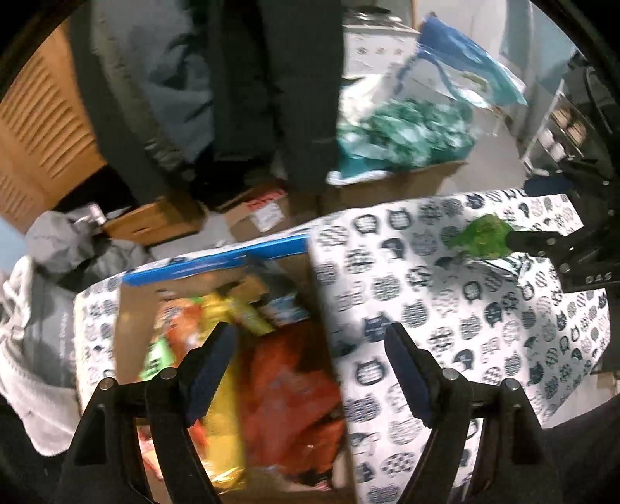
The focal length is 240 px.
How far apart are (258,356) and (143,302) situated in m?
0.166

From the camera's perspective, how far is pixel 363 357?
251mm

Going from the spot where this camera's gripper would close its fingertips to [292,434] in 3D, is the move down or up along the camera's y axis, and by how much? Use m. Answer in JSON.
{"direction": "down", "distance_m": 0.097}

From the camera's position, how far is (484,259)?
24.7 cm

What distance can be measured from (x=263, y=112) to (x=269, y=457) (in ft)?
1.801

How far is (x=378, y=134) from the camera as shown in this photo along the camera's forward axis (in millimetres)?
381

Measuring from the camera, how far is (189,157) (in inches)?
16.21

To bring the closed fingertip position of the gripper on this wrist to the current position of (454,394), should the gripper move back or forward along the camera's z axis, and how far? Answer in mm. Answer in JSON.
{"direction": "back", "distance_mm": 73}

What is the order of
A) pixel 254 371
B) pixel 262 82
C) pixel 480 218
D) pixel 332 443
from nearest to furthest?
pixel 332 443
pixel 254 371
pixel 480 218
pixel 262 82

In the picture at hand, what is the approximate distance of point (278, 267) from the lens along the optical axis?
215 mm

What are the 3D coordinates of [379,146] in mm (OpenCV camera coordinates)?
(124, -201, 370)

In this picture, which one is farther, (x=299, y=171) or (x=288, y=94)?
(x=299, y=171)

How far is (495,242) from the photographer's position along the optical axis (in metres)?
0.224

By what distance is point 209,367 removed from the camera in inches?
3.19

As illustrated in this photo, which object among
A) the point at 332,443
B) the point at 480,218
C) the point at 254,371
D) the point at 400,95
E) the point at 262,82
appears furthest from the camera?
the point at 400,95

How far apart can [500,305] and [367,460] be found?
0.284 meters

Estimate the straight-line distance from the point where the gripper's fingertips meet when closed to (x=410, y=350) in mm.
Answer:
62

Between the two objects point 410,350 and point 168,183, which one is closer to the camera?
point 410,350

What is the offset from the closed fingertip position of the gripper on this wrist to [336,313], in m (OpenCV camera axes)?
(0.034, 0.028, 0.151)

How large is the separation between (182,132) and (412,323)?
50.3cm

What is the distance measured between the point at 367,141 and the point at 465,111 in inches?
8.82

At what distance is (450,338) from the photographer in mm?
256

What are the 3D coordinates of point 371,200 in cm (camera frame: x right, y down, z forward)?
(14.0, -13.5, 50.1)

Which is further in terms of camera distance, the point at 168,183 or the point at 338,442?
the point at 168,183

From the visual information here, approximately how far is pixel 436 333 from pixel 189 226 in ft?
2.525

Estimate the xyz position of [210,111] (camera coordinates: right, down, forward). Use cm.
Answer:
(-19.9, -30.3, 38.2)

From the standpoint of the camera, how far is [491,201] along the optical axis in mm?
308
